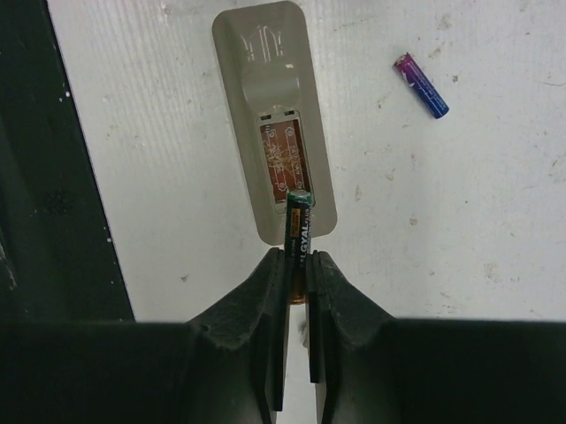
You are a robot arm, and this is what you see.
Question: Guess how far point (483, 190) is from the lens.
A. 11.8 cm
B. 5.5 cm
C. 54.2 cm
D. 25.3 cm
Answer: D.

Question: In three-dimensional space, how far apart are point (180, 138) and point (31, 42)?
A. 4.0 cm
B. 8.9 cm
Answer: B.

Question: Estimate depth: point (80, 102).
A. 36.8 cm
B. 105.5 cm
C. 21.8 cm
D. 62.4 cm
Answer: C.

Question: Where along the depth axis is point (83, 144), counting from the camera?
A. 34.2 cm
B. 51.8 cm
C. 78.5 cm
D. 22.6 cm
Answer: D.

Question: Depth of point (31, 42) from the viewer?
A. 20.8 cm
B. 11.8 cm
C. 36.5 cm
D. 64.0 cm
Answer: A.

Question: Camera distance of point (245, 153)?
A. 6.4 cm
B. 3.4 cm
C. 21.7 cm
D. 11.8 cm
Answer: C.

